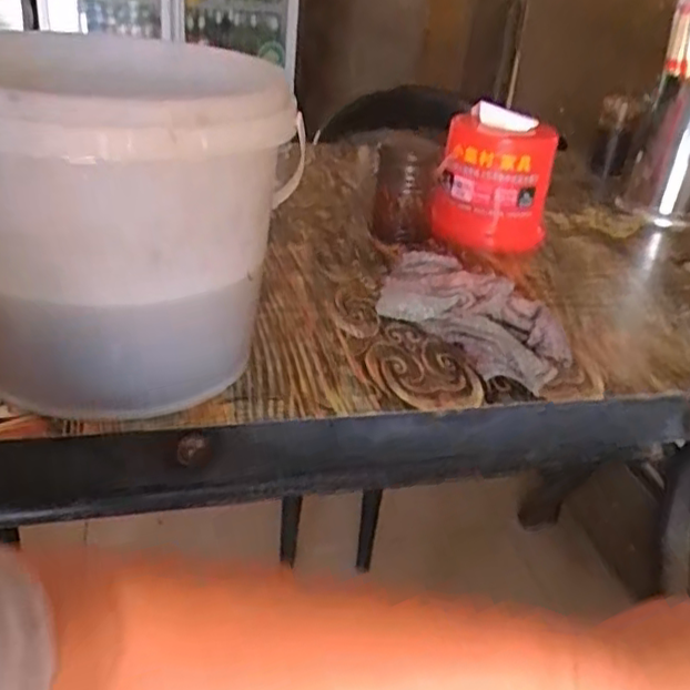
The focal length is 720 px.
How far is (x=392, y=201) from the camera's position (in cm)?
76.2

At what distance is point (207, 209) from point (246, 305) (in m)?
0.091

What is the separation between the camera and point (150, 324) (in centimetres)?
43.9

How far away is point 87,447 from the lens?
0.432 m

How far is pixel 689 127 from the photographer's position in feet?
3.036

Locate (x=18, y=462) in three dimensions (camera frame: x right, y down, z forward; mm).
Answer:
(-195, 70, 428)

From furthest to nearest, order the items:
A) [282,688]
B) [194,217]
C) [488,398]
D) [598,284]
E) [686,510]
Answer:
[686,510], [598,284], [488,398], [194,217], [282,688]

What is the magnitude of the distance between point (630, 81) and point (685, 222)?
1.386 feet

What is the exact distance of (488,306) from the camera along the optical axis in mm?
563

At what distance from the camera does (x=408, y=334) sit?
595mm

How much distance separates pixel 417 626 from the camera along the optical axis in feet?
0.977

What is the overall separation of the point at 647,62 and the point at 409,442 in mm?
1052

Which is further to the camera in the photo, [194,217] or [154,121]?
[194,217]

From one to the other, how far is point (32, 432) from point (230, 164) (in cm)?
20.2

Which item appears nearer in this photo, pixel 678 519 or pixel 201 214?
pixel 201 214

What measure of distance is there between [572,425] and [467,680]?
290mm

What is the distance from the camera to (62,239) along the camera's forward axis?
371 mm

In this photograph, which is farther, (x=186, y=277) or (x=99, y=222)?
(x=186, y=277)

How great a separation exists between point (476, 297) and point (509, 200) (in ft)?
0.848

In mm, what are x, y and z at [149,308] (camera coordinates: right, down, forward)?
(-115, -21, 419)

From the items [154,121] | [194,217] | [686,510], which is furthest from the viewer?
[686,510]

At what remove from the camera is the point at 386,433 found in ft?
1.612

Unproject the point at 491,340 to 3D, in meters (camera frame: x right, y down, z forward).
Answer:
(0.110, -0.004, 0.537)
